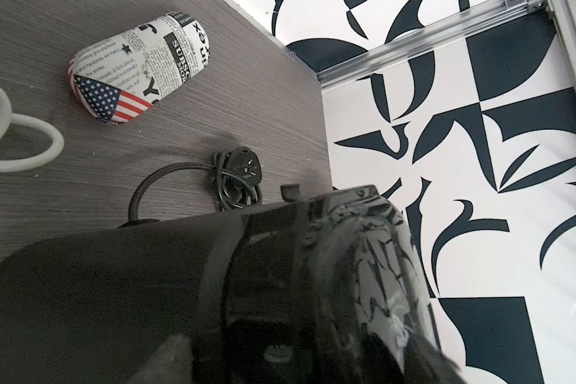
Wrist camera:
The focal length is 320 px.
Report the glossy black machine at 256,337's offset above or below the gripper's aim line in the gripper frame. [m]
Answer: up by 0.011 meters
